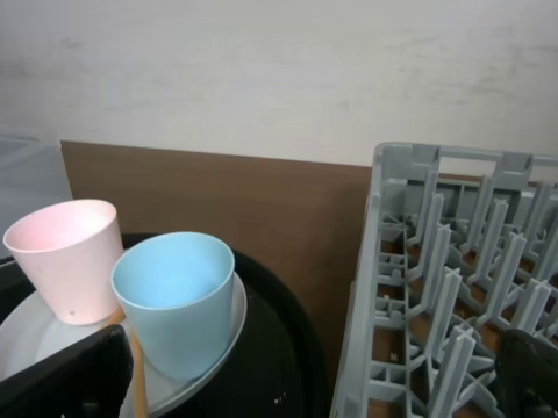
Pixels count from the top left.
Please report the distance between the lens and the spot at (302,341). Roughly is fine. Reply in plain English.
The camera sees the spot at (302,341) at a depth of 28 cm.
How much distance lies between the spot at (302,341) and the spot at (365,365), point to point? Roughly is fine. Reply in plain English.
The spot at (365,365) lies at a distance from the spot at (302,341) of about 12 cm.
How far is the spot at (365,365) from me, looking through this camera? Roughly is fine. Reply in plain English.
The camera is separated from the spot at (365,365) by 17 cm.
